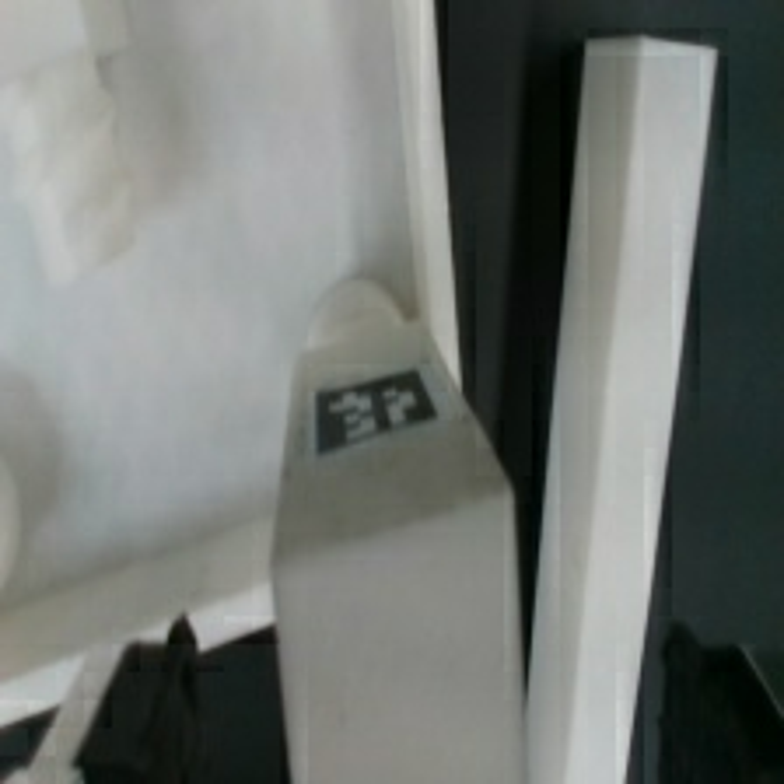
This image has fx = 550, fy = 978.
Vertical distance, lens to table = 16 cm.
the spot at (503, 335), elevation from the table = 0 cm.
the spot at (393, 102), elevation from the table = 0 cm.
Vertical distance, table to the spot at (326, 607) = 10 cm.
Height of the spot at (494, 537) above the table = 10 cm.
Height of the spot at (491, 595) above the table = 10 cm.
